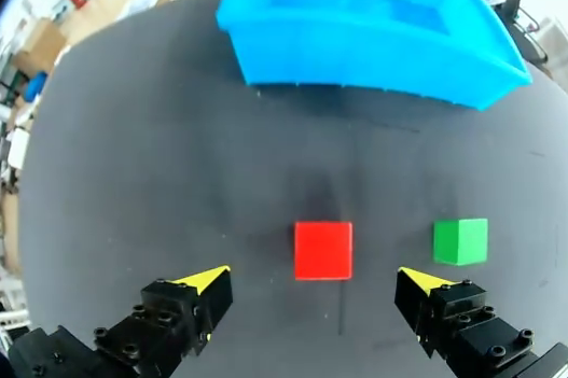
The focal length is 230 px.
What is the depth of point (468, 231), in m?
0.121
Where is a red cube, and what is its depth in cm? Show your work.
Pixel: (324, 250)
Opposite edges: (294, 250), (352, 250)
Apparent size = 352 - 294 = 58 px
Actual size ~ 3.0 cm
Distance from the camera = focal length * actual size / apparent size = 230 * 3.0 / 58 = 11.9 cm
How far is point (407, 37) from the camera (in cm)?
10.0
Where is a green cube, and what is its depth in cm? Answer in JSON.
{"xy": [462, 241], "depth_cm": 11.9}
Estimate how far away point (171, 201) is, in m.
0.136
